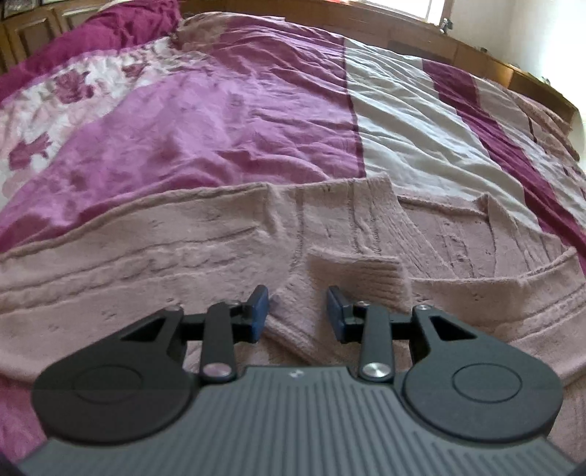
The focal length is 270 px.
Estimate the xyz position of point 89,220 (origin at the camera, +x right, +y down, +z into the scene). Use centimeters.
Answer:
(-18.1, -0.5, 18.7)

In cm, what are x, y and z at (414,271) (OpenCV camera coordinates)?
(9.5, 3.6, 20.4)

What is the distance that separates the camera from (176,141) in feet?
0.925

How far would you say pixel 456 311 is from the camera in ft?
0.557

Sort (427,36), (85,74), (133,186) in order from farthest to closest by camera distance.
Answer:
1. (427,36)
2. (85,74)
3. (133,186)

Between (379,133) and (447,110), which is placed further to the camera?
(447,110)

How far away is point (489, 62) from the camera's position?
1.568 meters

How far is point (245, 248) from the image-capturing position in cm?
20.1

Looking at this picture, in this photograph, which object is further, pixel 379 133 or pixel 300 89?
pixel 300 89

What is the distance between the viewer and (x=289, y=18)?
163.3 cm

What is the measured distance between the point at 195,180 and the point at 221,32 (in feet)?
2.780

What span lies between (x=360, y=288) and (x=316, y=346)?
43mm

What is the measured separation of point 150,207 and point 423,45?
7.840 ft

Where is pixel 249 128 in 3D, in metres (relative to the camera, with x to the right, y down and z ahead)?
(-0.063, -0.129, 0.342)

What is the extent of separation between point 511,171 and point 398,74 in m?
0.440

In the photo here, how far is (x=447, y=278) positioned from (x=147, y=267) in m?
0.232

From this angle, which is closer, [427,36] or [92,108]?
[92,108]

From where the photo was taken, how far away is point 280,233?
0.711ft

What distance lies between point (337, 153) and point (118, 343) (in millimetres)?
311

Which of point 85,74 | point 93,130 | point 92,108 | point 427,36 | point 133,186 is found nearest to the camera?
point 133,186

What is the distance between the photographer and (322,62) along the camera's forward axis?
1.984ft

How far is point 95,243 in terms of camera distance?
173 mm

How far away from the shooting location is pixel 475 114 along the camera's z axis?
1.973ft
